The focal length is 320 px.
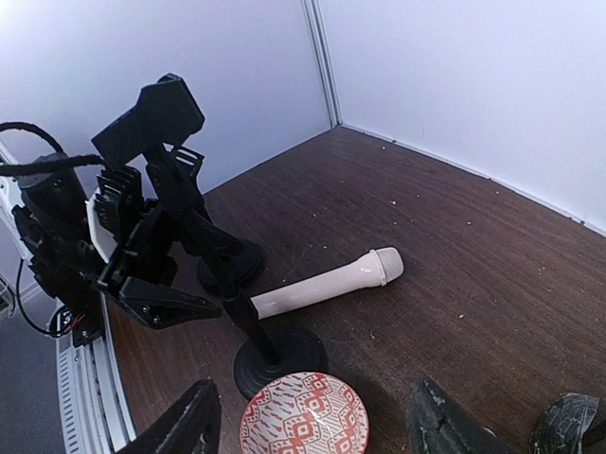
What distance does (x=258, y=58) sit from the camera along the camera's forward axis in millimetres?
710

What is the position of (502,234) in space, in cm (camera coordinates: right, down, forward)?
(30.2, 1.4, 43.6)

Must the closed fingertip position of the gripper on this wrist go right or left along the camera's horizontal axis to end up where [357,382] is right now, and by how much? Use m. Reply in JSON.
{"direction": "right", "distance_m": 0.053}

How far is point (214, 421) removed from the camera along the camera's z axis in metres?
0.09

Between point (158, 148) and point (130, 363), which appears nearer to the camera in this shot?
point (158, 148)

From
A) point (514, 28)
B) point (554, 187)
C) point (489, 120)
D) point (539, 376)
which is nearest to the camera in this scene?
point (539, 376)

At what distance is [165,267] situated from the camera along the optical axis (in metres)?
0.28

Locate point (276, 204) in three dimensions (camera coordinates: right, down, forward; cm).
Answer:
(-5.9, -3.9, 62.0)

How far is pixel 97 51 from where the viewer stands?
0.49 m

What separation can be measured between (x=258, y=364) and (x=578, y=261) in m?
0.47

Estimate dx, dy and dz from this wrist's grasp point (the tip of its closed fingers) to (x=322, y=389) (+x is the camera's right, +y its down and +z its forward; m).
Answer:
(0.013, 0.108, 0.197)

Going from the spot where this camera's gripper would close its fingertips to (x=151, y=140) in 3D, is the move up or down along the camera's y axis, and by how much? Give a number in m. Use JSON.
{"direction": "up", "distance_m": 0.101}

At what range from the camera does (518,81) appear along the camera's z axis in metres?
0.42

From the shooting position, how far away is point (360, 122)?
834 millimetres

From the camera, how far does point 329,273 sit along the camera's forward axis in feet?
1.35

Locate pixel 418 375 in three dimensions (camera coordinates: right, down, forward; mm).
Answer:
(122, 164, 311)

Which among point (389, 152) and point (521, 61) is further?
point (389, 152)

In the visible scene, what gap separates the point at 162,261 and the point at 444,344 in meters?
0.32

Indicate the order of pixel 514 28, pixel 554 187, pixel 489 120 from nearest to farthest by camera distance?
pixel 514 28 < pixel 554 187 < pixel 489 120

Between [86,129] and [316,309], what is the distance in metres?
0.59

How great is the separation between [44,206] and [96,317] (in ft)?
1.08

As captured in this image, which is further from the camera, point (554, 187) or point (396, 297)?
point (554, 187)

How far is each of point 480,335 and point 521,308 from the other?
7.0 cm

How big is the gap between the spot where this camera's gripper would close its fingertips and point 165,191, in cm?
15.7

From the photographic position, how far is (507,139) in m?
0.50

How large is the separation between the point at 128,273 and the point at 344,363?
0.25 meters

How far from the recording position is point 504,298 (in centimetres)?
35.4
